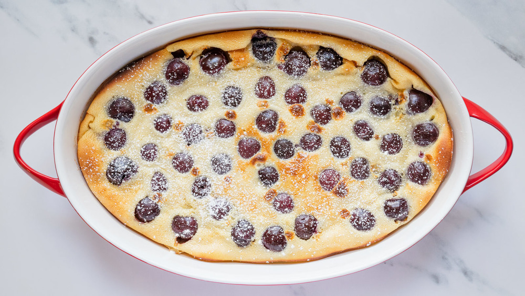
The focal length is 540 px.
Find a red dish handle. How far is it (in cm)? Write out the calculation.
Position in the image: (500, 160)
Opposite edges: (484, 109), (489, 176)
Apparent size = √((489 − 484)² + (176 − 109)²) = 67 px
Actual size ≈ 4.9 cm
Distance = focal length × actual size / apparent size = 540 × 4.9 / 67 = 39.5 cm
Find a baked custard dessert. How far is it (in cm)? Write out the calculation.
Position in the image: (264, 145)
Opposite edges: (78, 148), (451, 142)
Apparent size = √((451 − 78)² + (148 − 142)²) = 373 px
Actual size ≈ 29.2 cm
Distance = focal length × actual size / apparent size = 540 × 29.2 / 373 = 42.3 cm
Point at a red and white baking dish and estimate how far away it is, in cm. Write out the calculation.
Position in the image: (260, 272)
Opposite edges: (13, 151), (510, 147)
Apparent size = √((510 − 13)² + (151 − 147)²) = 497 px
Actual size ≈ 37.1 cm
Distance = focal length × actual size / apparent size = 540 × 37.1 / 497 = 40.3 cm
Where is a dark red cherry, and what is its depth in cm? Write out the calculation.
Position in the image: (121, 170)
Opposite edges: (106, 177), (134, 163)
Apparent size = √((134 − 106)² + (177 − 163)²) = 31 px
Actual size ≈ 2.5 cm
Distance = focal length × actual size / apparent size = 540 × 2.5 / 31 = 43.5 cm
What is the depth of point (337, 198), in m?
0.425
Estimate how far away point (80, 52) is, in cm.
44.5
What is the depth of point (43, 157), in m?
0.448
